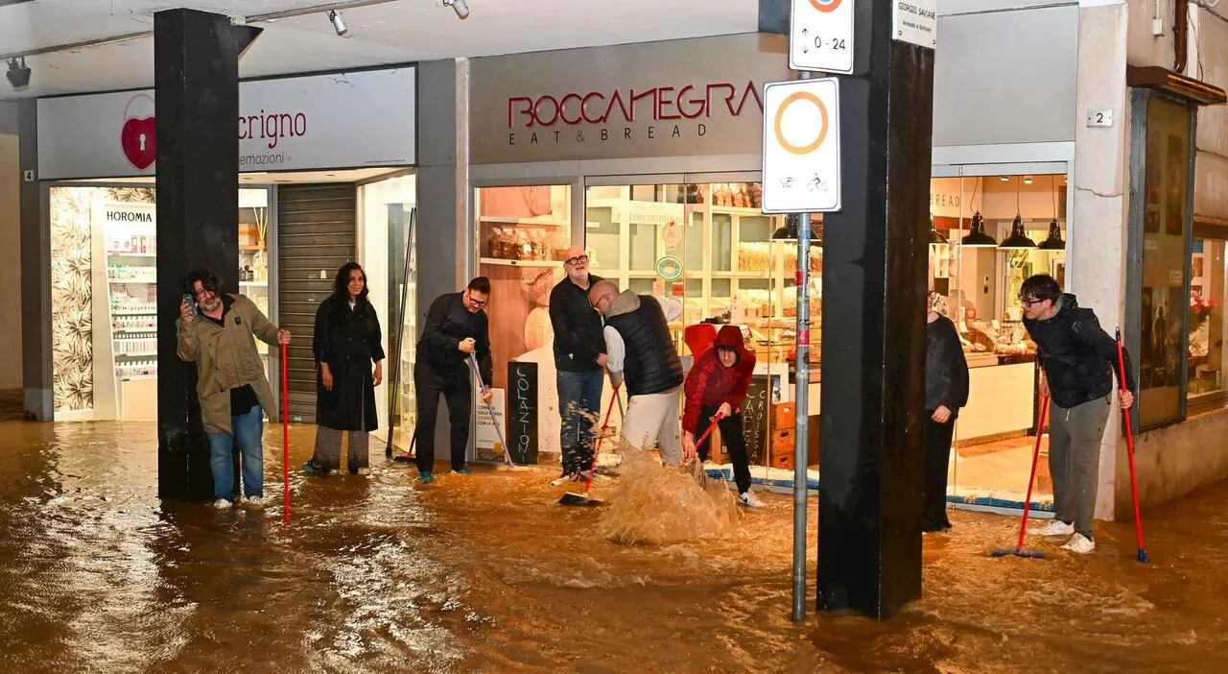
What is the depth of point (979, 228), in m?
9.547
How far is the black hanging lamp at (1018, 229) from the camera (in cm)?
926.6
